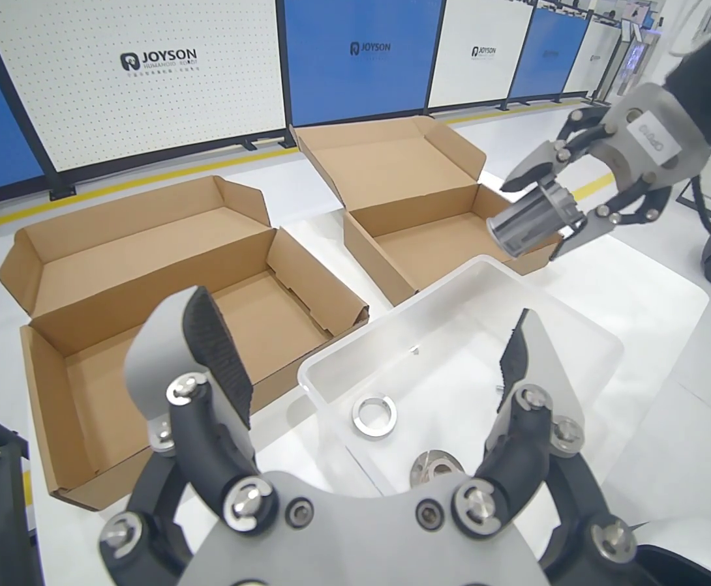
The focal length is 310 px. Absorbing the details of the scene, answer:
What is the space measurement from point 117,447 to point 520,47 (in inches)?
147.34

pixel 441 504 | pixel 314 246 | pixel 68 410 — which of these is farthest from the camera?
pixel 314 246

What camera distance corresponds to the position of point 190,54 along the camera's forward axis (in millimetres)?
1644

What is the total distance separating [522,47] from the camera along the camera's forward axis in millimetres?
2698

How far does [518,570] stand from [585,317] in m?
0.383

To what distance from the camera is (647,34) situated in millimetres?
3381

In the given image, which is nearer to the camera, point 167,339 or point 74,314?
point 167,339

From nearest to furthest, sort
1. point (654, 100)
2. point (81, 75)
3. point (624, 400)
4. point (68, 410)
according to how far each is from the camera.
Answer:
1. point (654, 100)
2. point (68, 410)
3. point (624, 400)
4. point (81, 75)

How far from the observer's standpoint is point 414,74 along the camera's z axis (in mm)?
2306

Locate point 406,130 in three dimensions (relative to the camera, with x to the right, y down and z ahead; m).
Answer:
(0.116, -0.368, 0.706)

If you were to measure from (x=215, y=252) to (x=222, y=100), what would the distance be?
1.907 meters

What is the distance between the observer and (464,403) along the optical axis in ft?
1.223

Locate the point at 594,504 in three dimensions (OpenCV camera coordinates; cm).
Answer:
(5.5, 4.9, 6.7)

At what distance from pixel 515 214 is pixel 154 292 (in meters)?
0.434

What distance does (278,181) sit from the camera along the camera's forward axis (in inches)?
72.67

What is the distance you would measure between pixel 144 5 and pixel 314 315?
6.475 ft

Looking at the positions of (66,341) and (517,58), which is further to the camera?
(517,58)

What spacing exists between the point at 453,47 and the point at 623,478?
285.8 centimetres

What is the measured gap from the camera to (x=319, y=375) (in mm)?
308

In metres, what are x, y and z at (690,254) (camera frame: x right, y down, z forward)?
(1.787, -0.207, 1.547)

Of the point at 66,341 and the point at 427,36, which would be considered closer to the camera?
the point at 66,341

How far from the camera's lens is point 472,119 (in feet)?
9.343

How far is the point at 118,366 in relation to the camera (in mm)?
369
